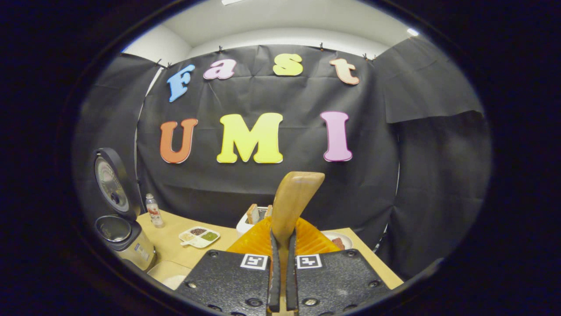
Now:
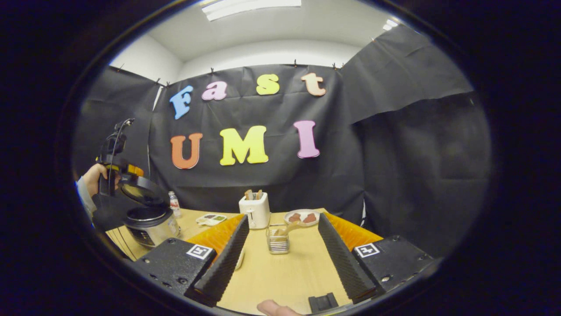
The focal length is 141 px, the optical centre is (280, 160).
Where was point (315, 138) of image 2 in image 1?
[348, 136]
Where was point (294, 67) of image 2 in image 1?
[320, 51]
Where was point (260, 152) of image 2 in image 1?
[273, 149]
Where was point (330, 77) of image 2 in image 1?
[362, 67]
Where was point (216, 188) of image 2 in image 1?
[210, 192]
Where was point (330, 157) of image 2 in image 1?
[361, 163]
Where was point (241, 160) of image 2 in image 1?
[245, 158]
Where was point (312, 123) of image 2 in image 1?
[344, 116]
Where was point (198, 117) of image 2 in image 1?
[195, 99]
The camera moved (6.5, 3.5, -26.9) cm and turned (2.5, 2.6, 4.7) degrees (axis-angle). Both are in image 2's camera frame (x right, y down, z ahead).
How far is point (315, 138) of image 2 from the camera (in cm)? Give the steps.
In image 1: (348, 136)
Lens distortion: too large to triangulate
Depth by eye ~ 101.4 cm
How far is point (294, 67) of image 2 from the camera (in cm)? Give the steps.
In image 1: (320, 51)
Lens distortion: too large to triangulate
Depth by eye ~ 106.9 cm
